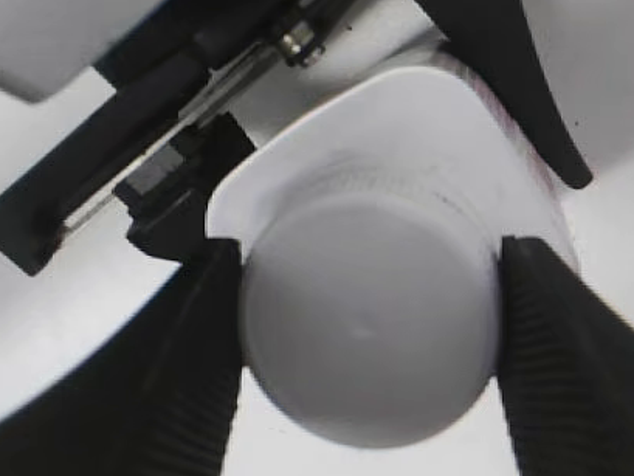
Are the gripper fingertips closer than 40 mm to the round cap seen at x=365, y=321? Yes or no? yes
